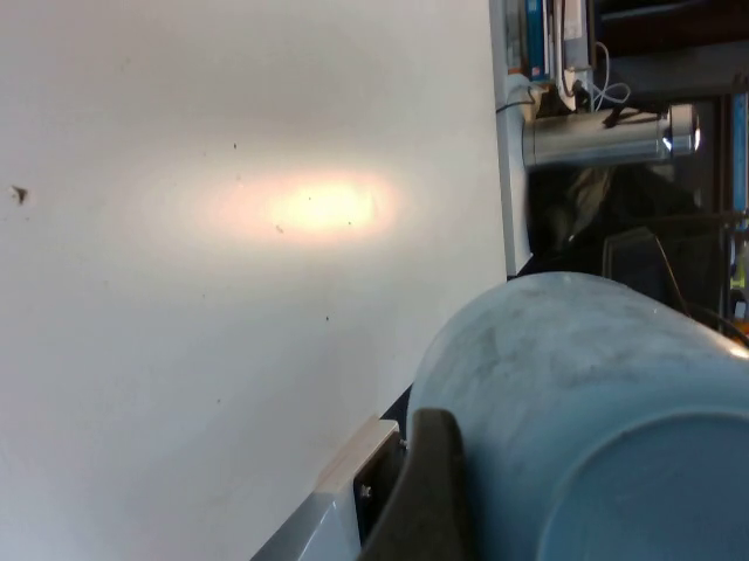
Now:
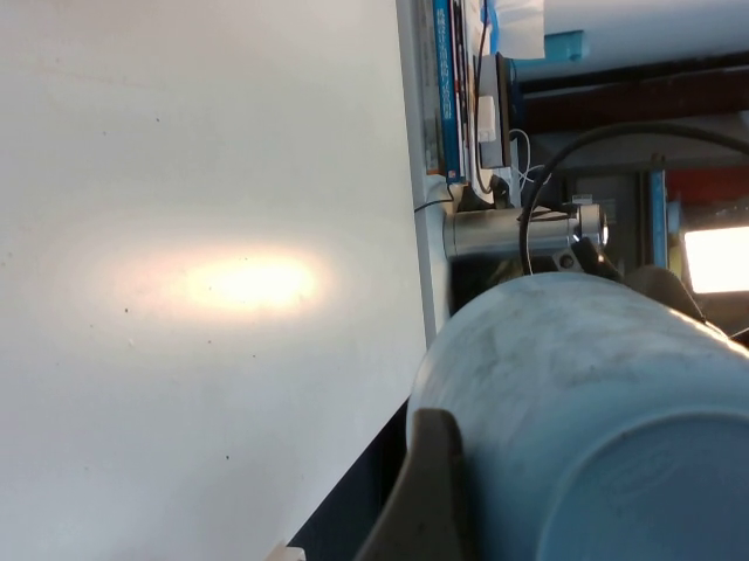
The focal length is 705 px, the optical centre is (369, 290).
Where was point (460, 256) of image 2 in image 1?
[539, 166]
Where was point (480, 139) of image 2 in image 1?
[566, 36]
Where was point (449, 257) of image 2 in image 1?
[528, 167]
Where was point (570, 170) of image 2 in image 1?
[648, 92]
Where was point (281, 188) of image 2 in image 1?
[371, 60]
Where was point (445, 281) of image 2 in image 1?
[523, 193]
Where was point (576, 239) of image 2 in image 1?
[665, 142]
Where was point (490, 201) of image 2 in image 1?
[572, 107]
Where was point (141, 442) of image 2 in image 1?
[246, 291]
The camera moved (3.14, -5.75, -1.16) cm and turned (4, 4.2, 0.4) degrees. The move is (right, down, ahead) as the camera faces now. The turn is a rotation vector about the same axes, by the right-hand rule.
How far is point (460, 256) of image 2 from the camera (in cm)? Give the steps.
Match in image 1: (539, 166)
Lens distortion: small
Corrected for the turn = (539, 166) rotated by (-4, -4.2, -0.4) degrees = (483, 217)
Parallax in y = 217 - 256 = -39 px
Pixels from centre = 217 - 290 = -73 px
Depth = (focal length * move down - pixels from centre * move ahead) / parallax = (705 * (-5.75) - (-73) * (-1.16)) / (-39) = (-4053.75 - 84.68) / (-39) = -4138.43 / (-39) = 106.1 cm
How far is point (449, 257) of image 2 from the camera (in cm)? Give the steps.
Match in image 1: (528, 167)
Lens distortion: small
Corrected for the turn = (528, 167) rotated by (-4, -4.2, -0.4) degrees = (473, 218)
Parallax in y = 218 - 257 = -39 px
Pixels from centre = 218 - 290 = -72 px
Depth = (focal length * move down - pixels from centre * move ahead) / parallax = (705 * (-5.75) - (-72) * (-1.16)) / (-39) = (-4053.75 - 83.52) / (-39) = -4137.27 / (-39) = 106.1 cm
